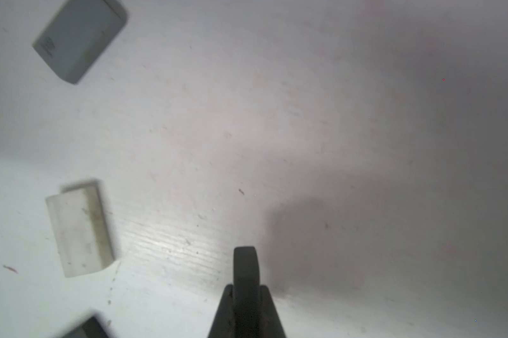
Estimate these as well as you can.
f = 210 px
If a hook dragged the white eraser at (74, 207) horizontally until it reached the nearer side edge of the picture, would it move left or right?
Left.

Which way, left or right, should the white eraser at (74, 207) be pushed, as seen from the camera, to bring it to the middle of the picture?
Right.

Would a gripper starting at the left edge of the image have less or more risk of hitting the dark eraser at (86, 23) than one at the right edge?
More.

